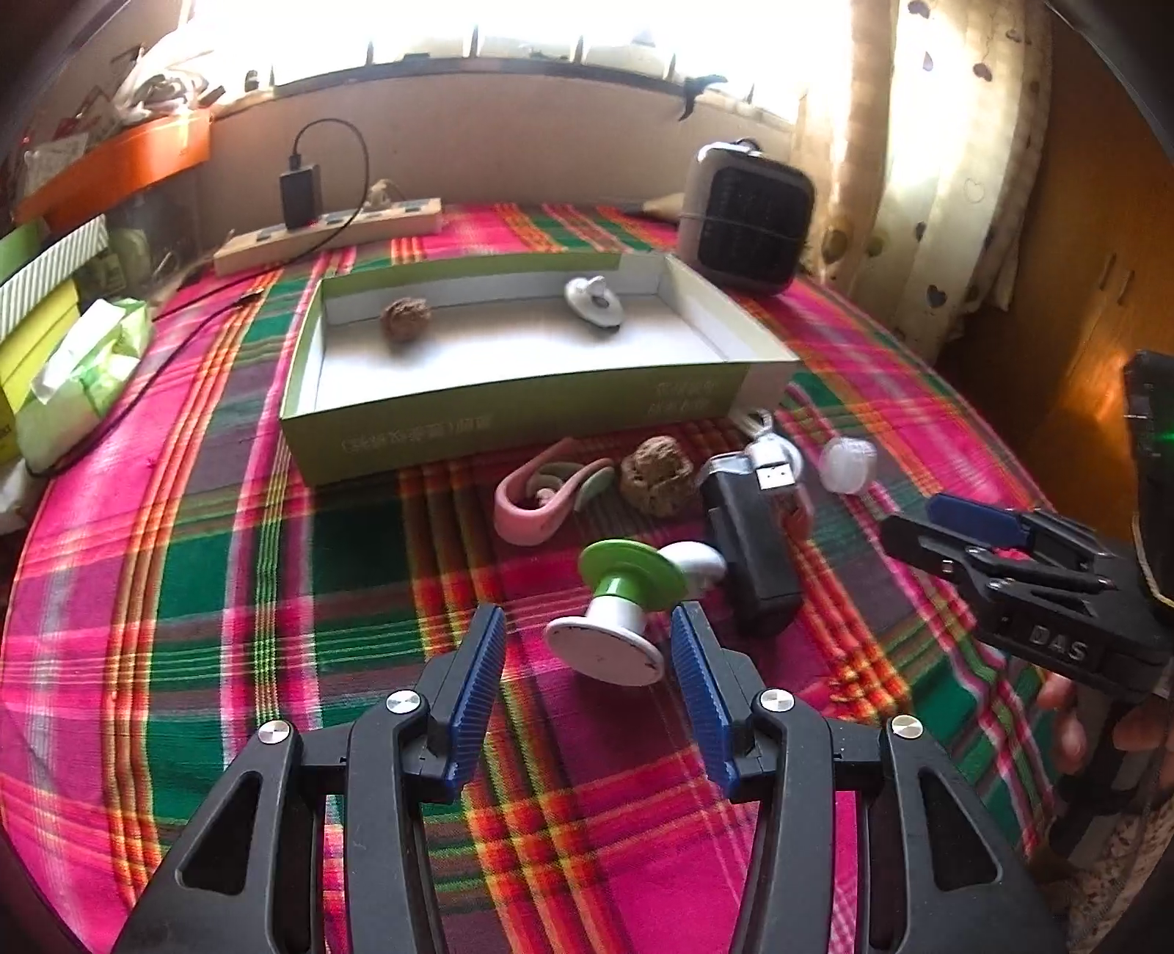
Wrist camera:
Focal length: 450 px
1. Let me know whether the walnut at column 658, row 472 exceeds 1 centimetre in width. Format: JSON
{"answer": true}
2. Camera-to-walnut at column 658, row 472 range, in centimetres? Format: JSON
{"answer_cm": 15.7}
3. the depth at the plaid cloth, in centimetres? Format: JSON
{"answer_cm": 9.5}
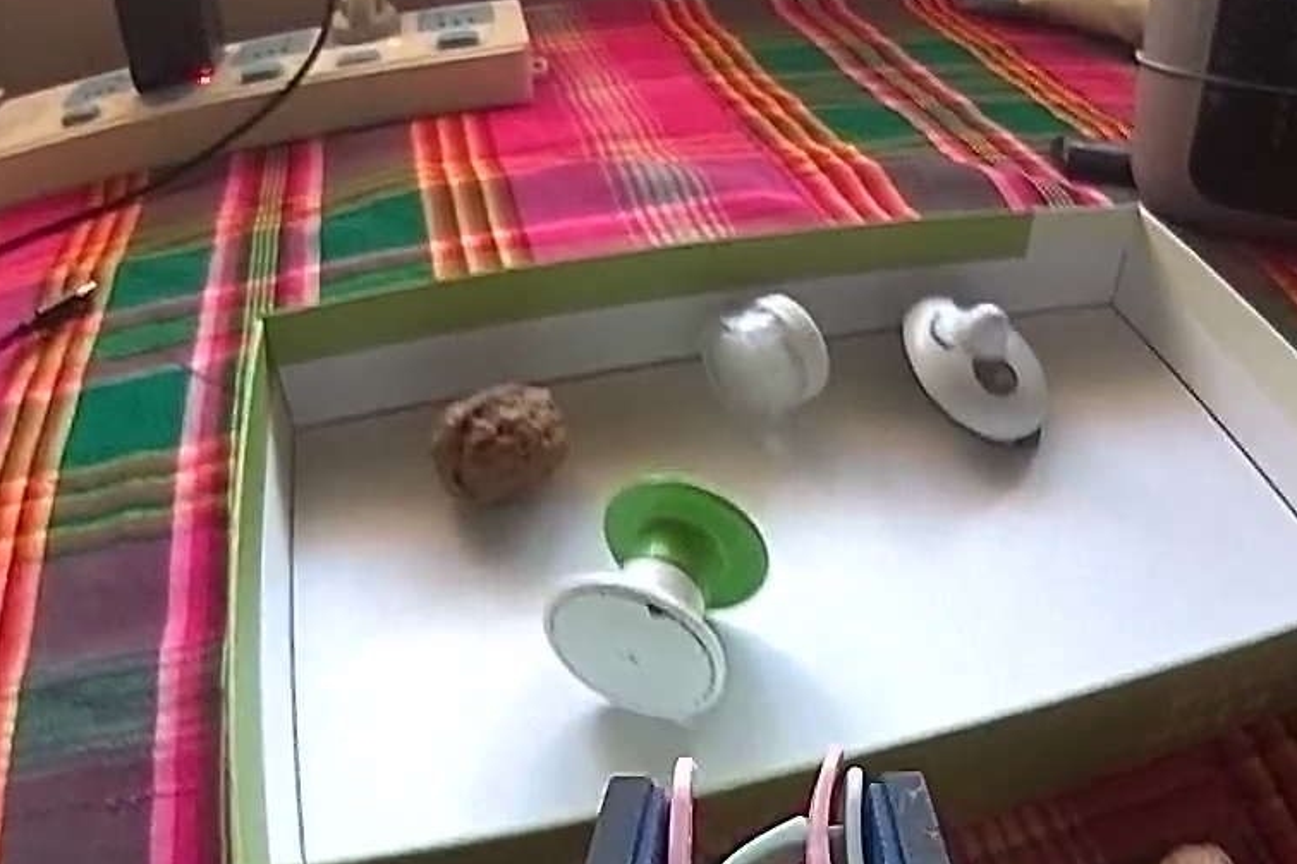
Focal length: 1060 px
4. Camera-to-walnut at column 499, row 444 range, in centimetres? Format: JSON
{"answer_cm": 21.5}
